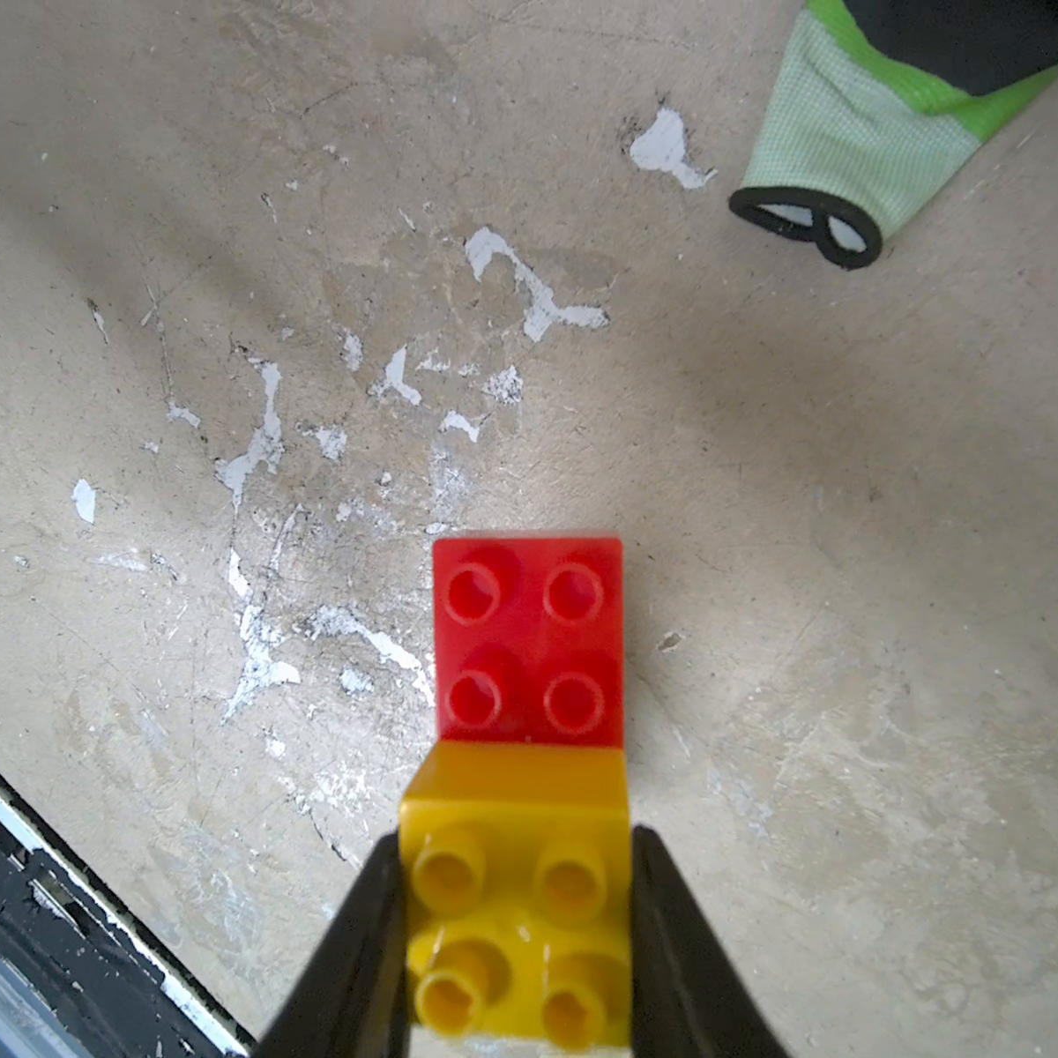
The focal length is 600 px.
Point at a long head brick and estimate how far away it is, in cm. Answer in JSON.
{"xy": [531, 640], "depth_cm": 9.9}
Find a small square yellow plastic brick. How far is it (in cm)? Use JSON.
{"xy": [519, 806], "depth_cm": 8.1}
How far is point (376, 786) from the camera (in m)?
0.25
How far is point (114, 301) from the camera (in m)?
0.25
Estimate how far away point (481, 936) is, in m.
0.08
